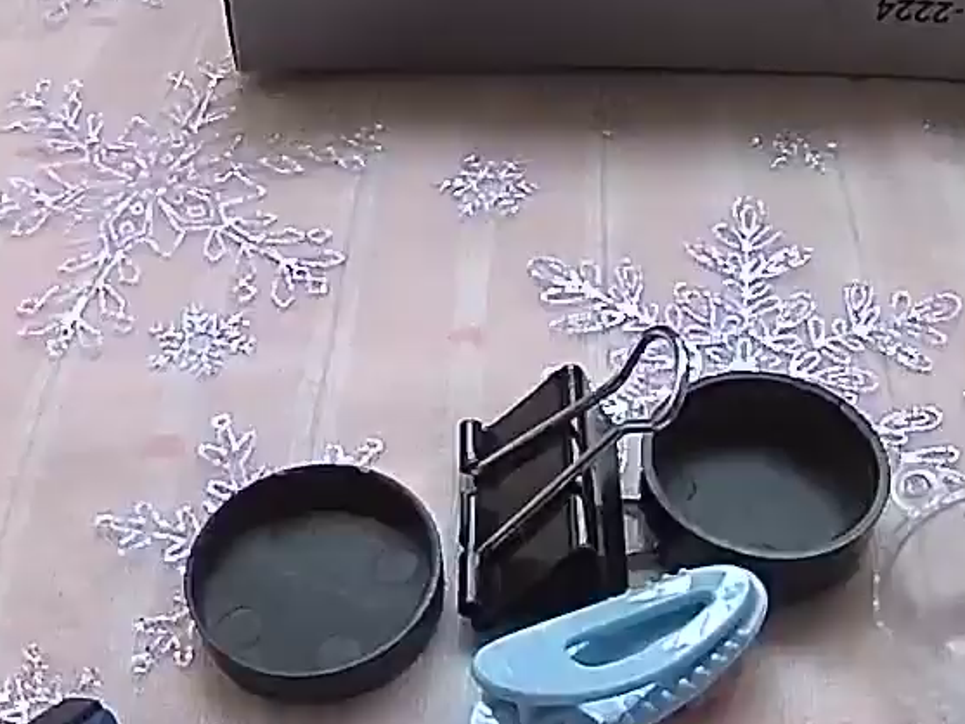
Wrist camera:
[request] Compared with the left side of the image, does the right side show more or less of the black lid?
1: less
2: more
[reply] 1
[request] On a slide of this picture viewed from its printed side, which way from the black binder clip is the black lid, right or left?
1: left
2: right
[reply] 1
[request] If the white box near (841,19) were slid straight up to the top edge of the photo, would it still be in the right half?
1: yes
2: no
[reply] 1
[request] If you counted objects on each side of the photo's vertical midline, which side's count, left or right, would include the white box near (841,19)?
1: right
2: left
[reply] 1
